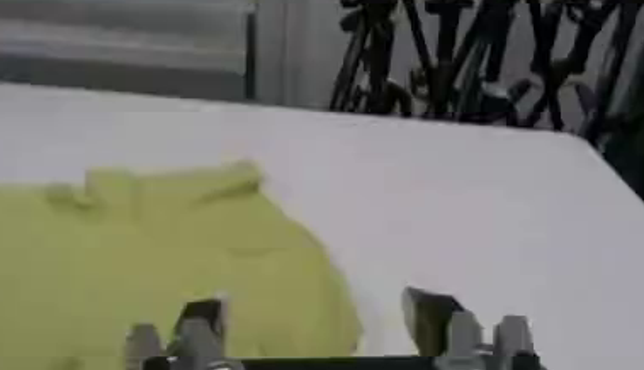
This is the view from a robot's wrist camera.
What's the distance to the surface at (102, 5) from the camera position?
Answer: about 1.43m
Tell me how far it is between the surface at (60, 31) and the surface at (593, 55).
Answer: about 1.36m
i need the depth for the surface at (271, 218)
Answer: about 0.45m
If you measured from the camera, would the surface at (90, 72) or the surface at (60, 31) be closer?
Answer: the surface at (60, 31)
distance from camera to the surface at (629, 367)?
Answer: about 0.34m
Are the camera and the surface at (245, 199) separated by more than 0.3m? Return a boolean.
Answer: true
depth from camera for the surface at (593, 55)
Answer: about 1.56m
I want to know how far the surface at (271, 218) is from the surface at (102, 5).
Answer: about 1.21m
